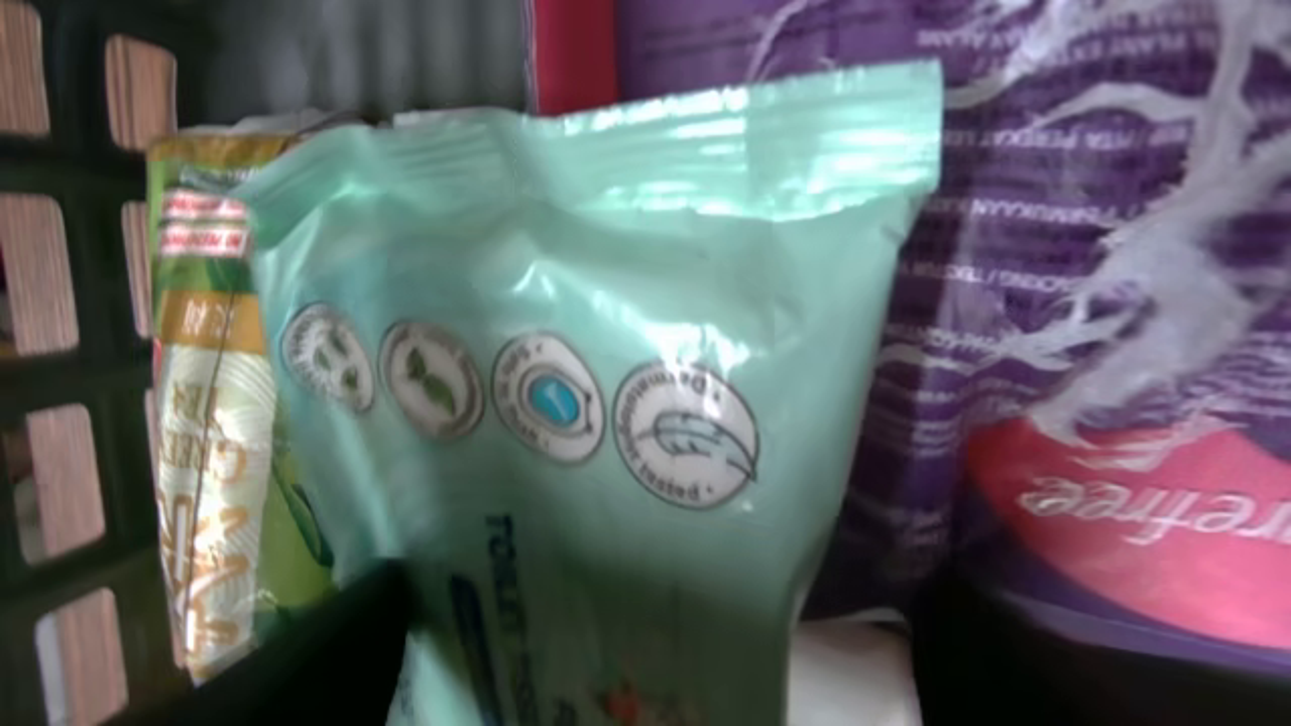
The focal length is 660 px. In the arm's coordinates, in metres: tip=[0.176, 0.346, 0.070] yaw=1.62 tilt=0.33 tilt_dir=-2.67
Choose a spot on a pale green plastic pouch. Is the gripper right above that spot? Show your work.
Pale green plastic pouch: at (575, 291)
Spot straight below the gripper: (640, 597)
Gap right in the image: about -0.004 m
Gap up in the image: about 0.045 m
Image right, in the arm's axes = (cos(yaw), sin(yaw)) = (cos(1.62), sin(1.62)) = (-0.049, 0.999)
Image up, in the arm's axes = (-sin(yaw), cos(yaw)) = (-0.999, -0.049)
Move = gap right * image right + gap up * image up = -0.004 * (-0.049, 0.999) + 0.045 * (-0.999, -0.049) = (-0.045, -0.006) m
Goal = tip + move = (0.176, 0.346) + (-0.045, -0.006) = (0.131, 0.340) m
Distance to move = sqrt((-0.045)^2 + (-0.006)^2) = 0.045 m
Lined up (within 0.02 m)? 0.045 >= 0.02, so no
